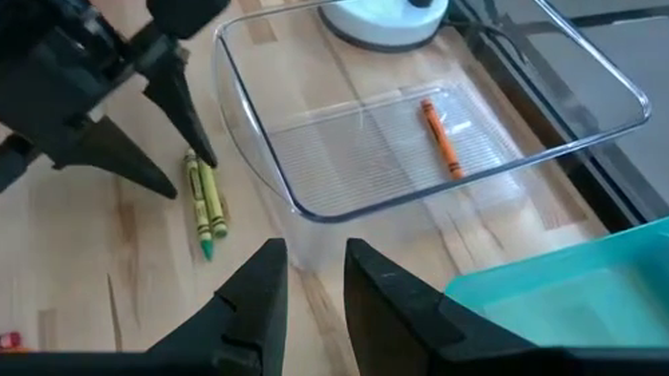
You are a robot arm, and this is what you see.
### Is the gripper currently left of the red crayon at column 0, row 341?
no

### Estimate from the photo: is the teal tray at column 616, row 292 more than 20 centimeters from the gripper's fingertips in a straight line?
yes

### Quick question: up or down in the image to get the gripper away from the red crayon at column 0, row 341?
up

